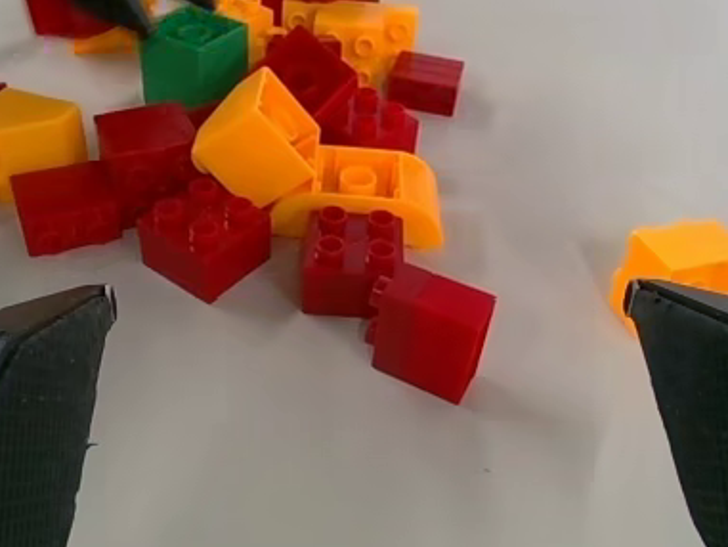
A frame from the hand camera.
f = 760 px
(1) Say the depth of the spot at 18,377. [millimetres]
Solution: 72
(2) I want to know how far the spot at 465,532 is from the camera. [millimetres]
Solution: 188
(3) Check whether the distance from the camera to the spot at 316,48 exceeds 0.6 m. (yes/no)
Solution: no
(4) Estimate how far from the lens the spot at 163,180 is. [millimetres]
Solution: 261
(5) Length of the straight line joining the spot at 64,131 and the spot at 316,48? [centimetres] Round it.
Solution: 10
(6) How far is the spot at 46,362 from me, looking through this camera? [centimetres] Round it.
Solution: 8
